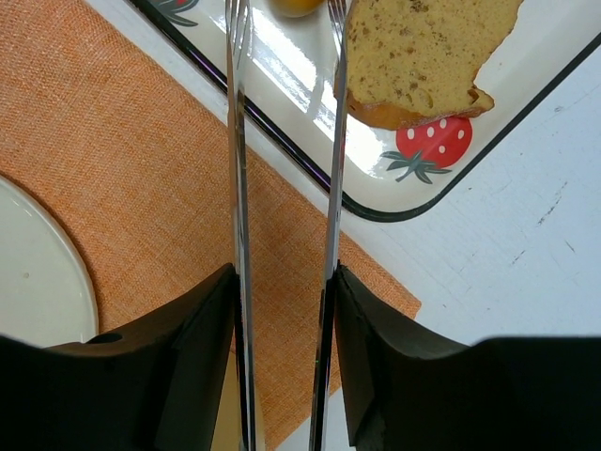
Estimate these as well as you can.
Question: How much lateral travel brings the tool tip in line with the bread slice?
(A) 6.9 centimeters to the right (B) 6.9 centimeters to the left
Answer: (A) 6.9 centimeters to the right

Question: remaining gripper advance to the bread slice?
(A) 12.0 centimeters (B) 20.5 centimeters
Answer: (A) 12.0 centimeters

